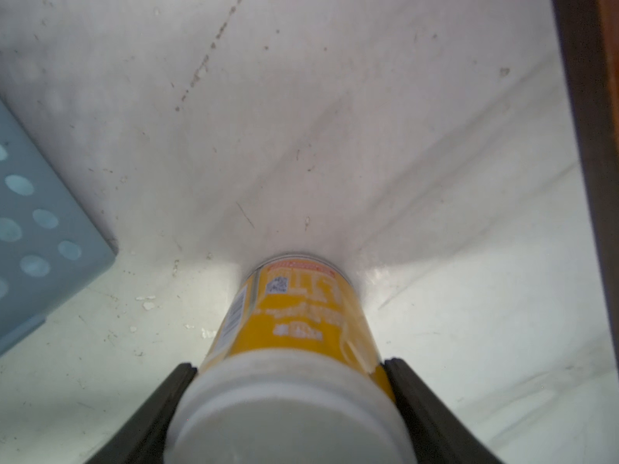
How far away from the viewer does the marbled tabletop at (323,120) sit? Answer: Somewhere near 11.4 centimetres.
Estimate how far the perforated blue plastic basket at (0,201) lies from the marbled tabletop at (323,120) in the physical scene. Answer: My estimate is 12.6 centimetres.
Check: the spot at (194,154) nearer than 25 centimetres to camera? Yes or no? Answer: yes
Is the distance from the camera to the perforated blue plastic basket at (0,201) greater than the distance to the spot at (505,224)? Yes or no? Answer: no
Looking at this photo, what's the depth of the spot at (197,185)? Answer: Maybe 11.9 centimetres.
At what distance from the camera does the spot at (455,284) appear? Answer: Close to 13.8 centimetres.
